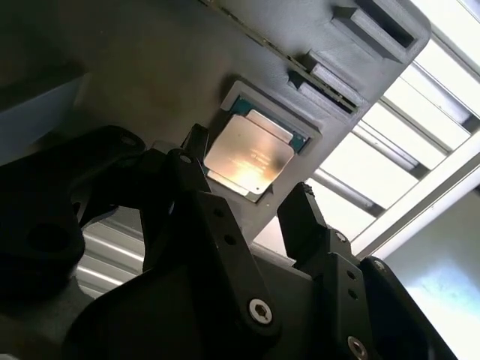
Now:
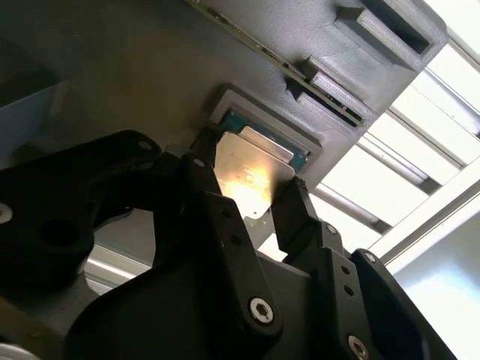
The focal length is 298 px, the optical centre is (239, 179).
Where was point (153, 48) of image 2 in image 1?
[170, 43]
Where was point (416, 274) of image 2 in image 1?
[409, 257]
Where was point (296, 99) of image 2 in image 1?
[298, 88]
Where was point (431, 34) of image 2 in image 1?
[415, 30]
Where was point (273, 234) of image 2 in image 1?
[275, 217]
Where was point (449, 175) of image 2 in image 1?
[437, 160]
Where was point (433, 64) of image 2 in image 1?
[419, 57]
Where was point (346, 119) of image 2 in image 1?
[342, 106]
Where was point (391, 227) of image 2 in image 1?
[384, 210]
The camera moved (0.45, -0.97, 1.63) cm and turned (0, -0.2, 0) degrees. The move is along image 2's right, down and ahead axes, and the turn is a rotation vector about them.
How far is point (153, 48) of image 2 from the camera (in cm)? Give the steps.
Same point in image 1: (170, 43)
Lens distortion: small
Without the rotation = (170, 43) rotated by (0, 0.2, 0) degrees = (171, 43)
Disparity in x = 171 - 153 = 18 px
Pixels from centre = 171 - 239 = -68 px
Depth = (focal length * move right - pixels from centre * move ahead) / disparity = (298 * 0.45 - (-68) * 1.63) / 18 = (134.1 - (-110.84)) / 18 = 244.94 / 18 = 13.6 cm
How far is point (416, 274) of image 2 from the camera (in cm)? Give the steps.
Same point in image 1: (409, 257)
Lens distortion: small
Without the rotation = (409, 257) rotated by (0, 0.2, 0) degrees = (410, 257)
Disparity in y = 257 - 274 = -17 px
Pixels from centre = 257 - 179 = 78 px
Depth = (focal length * move down - pixels from centre * move ahead) / disparity = (298 * (-0.97) - 78 * 1.63) / (-17) = (-289.06 - 127.14) / (-17) = -416.2 / (-17) = 24.5 cm
